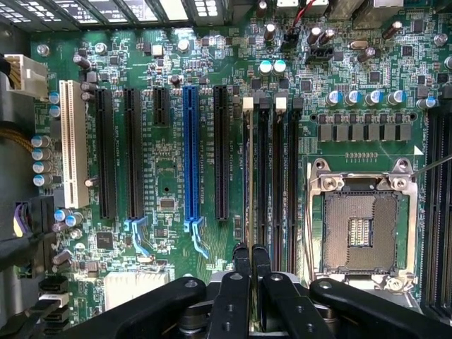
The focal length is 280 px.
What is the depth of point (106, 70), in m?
0.195
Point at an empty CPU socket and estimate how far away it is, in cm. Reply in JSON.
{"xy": [362, 226], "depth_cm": 19.2}
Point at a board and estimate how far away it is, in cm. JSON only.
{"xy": [169, 191], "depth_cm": 19.9}
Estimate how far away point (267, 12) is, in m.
0.184
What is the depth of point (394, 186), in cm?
18.5
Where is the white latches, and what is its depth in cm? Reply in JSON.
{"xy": [248, 104], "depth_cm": 17.3}
